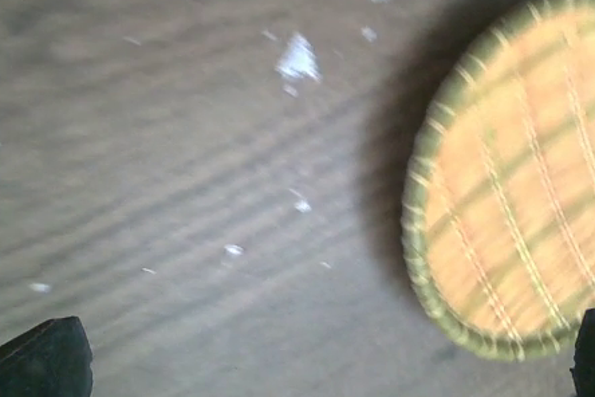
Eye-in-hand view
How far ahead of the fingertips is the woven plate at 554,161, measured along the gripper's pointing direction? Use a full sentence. Moving straight along its axis, the tool tip reaches the level of the woven plate at 554,161 after 15.8 cm.
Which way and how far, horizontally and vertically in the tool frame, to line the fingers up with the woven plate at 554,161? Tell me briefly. Go 10.9 cm to the right and 3.8 cm down.
